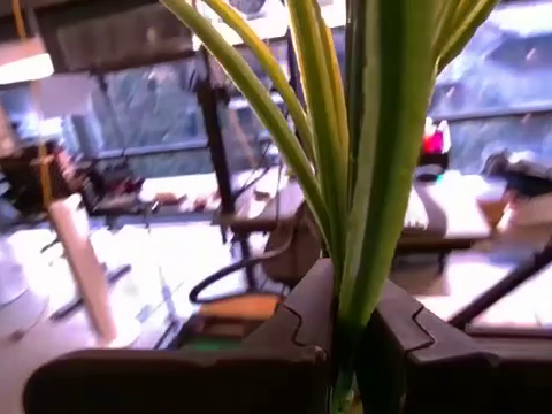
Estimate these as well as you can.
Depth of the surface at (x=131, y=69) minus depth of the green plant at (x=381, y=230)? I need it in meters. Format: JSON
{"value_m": 3.62}

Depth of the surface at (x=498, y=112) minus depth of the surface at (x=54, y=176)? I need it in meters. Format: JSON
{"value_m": 0.64}

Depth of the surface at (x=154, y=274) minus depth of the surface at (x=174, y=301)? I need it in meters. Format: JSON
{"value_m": 0.58}

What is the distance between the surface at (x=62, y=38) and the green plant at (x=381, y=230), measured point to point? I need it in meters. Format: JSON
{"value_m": 4.48}

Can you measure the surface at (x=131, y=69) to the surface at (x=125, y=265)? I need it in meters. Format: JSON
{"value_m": 1.87}

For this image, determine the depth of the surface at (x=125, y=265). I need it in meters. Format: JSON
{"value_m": 3.71}

